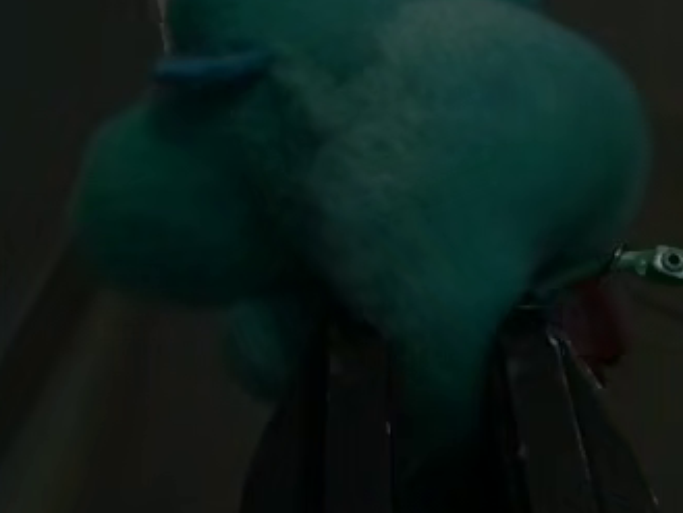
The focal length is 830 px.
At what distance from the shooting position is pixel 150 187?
107mm

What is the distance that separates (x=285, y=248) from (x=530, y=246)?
0.03 meters

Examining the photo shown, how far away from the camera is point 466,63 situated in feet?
0.31

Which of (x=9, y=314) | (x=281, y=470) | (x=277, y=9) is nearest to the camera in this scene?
(x=281, y=470)

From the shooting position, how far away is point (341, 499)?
7.1 centimetres

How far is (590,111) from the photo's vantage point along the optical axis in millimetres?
98

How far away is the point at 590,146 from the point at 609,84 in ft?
0.04

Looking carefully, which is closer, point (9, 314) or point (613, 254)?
point (613, 254)

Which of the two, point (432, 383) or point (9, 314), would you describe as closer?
point (432, 383)

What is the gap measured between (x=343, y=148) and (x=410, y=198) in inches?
0.42

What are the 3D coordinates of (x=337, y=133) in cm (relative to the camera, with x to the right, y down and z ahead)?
(0.0, -1.4, 9.4)

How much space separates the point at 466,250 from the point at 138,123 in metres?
0.05

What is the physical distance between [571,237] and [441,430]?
0.03 meters

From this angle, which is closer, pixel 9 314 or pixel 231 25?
pixel 231 25

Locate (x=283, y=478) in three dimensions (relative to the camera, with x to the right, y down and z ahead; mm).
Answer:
(-5, 20, 75)

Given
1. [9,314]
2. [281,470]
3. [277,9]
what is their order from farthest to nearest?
[9,314]
[277,9]
[281,470]

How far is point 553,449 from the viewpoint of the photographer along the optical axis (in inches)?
3.00

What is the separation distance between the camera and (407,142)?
3.56 inches

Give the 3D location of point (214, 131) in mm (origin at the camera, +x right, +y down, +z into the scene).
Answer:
(-16, -16, 105)

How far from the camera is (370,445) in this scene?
0.243 feet

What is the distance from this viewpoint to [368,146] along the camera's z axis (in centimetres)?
9.1

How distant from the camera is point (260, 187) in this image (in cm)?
10.2

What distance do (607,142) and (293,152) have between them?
3.8cm
